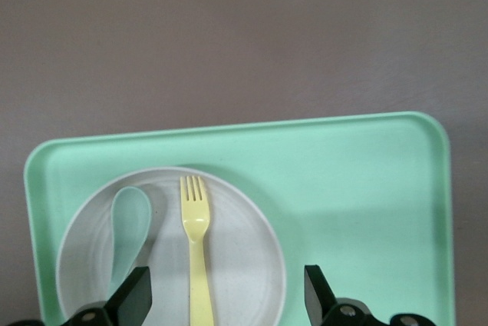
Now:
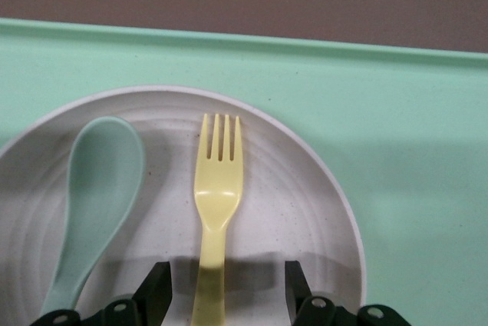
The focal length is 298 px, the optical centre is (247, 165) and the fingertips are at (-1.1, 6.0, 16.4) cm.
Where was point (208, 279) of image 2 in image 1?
[195, 269]
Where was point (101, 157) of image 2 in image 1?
[127, 206]
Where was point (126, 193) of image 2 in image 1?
[143, 225]
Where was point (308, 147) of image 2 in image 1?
[238, 190]
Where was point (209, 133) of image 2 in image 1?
[185, 186]
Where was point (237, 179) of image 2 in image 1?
[205, 210]
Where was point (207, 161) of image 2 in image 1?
[187, 202]
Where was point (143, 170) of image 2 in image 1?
[152, 210]
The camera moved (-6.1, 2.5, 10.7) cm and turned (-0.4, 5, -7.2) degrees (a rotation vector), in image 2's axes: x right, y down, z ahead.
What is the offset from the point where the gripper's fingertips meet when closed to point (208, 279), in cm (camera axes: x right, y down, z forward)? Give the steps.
Same point in image 1: (195, 269)
Lens distortion: small
Without the rotation = (195, 269) rotated by (0.4, -5, 7.2) degrees = (155, 260)
Parallax in x = 155 - 208 = -53 px
Pixels from centre = 155 - 247 = -92 px
Depth = (focal length * move right - pixels from centre * move ahead) / parallax = (298 * (-6.1) - (-92) * 10.7) / (-53) = (-1817.8 - (-984.4)) / (-53) = -833.4 / (-53) = 15.7 cm
Right of the camera = (x - centre x) * depth / focal length = (208 - 247) * 15.7 / 298 = -2.1 cm
Down from the camera = (y - centre y) * depth / focal length = (279 - 165) * 15.7 / 298 = 6.0 cm
From the fingertips = (right, down, depth) - fingertips = (-2.1, 6.0, 15.7) - (-1.1, 6.0, 16.4) = (-1.0, 0.0, -0.7) cm
Between the fingers? yes
